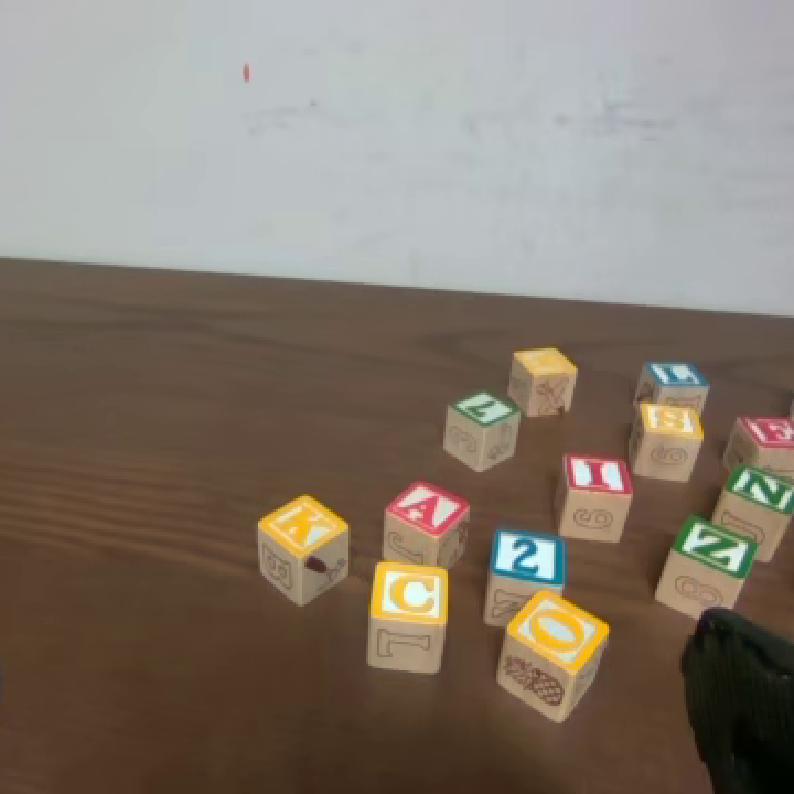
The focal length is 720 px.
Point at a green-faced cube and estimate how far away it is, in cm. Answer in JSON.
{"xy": [484, 415], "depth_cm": 39.2}
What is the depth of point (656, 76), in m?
0.507
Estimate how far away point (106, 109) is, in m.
0.594
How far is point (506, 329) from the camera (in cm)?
55.0
